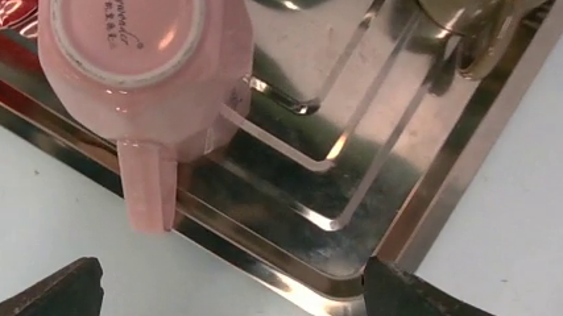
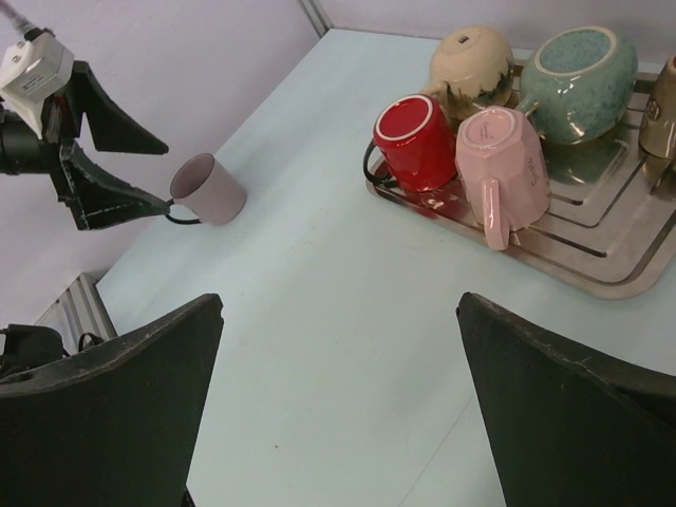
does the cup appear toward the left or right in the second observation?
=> right
